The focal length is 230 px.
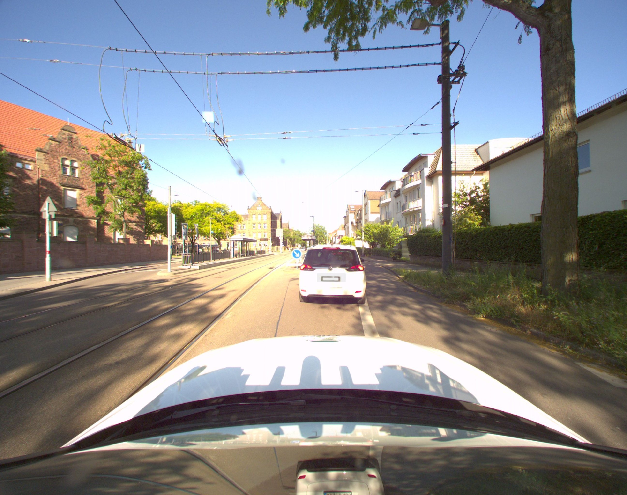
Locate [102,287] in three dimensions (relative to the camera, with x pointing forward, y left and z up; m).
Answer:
(9.93, 9.11, -1.72)

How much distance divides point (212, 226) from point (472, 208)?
4859 cm

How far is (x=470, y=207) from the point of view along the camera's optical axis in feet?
57.7

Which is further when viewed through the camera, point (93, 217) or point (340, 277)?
point (93, 217)

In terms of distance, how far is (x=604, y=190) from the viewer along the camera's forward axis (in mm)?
10401

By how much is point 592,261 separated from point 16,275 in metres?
26.2

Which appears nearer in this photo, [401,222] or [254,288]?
[254,288]

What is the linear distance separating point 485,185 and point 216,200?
54515 mm

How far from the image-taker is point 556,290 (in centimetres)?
456

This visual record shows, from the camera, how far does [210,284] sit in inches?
408

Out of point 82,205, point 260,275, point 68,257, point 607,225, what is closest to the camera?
point 607,225

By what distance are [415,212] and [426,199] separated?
8.91ft

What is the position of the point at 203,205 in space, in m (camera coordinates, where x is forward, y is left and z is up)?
(52.06, 25.48, 8.81)

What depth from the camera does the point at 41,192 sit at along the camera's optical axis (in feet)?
93.4

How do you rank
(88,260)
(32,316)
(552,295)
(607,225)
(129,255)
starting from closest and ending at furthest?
(552,295) < (32,316) < (607,225) < (88,260) < (129,255)

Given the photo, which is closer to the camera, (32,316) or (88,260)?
(32,316)

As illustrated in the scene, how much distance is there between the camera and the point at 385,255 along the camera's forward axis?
2495 cm

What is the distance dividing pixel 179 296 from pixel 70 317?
2.54m

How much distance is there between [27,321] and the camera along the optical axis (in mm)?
5334

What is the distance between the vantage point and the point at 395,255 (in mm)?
23223

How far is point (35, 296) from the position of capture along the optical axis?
327 inches

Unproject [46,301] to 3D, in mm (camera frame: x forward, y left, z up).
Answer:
(7366, 8511, -1718)

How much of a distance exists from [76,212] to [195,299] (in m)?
37.3
